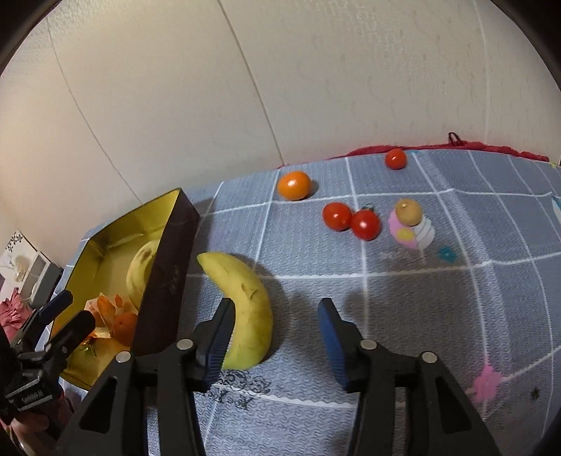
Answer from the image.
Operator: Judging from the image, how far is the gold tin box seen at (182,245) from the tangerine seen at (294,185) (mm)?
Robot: 152 millimetres
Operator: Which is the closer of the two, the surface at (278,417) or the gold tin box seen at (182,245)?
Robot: the surface at (278,417)
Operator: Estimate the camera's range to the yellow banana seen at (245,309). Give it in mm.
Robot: 152 millimetres
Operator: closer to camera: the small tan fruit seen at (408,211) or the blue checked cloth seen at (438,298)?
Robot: the blue checked cloth
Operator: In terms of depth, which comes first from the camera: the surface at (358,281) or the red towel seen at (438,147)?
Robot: the surface at (358,281)
